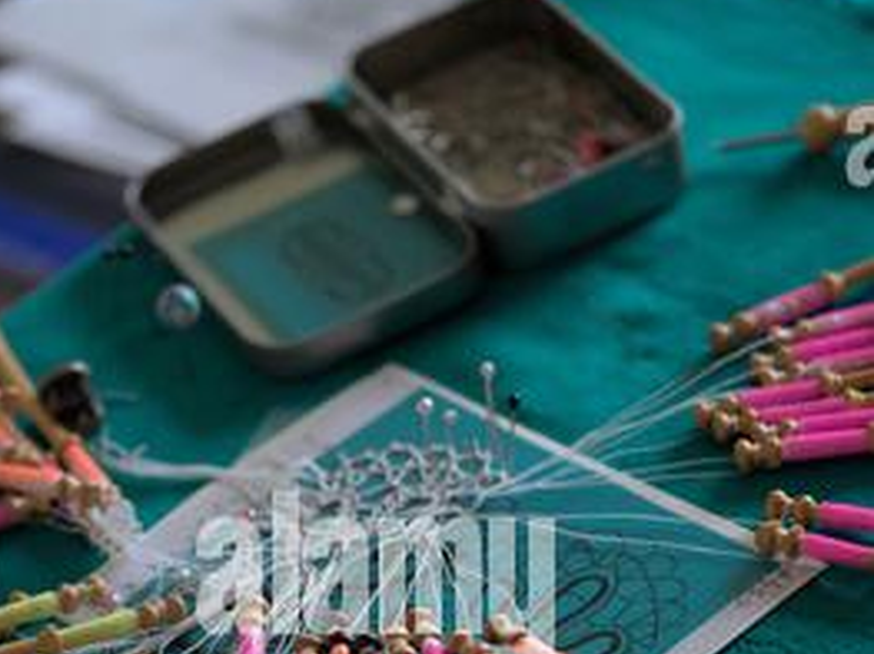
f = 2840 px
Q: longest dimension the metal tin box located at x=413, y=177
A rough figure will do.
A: 6 inches
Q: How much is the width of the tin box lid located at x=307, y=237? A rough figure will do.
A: 3 inches
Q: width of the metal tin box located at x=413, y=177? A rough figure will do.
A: 3 inches
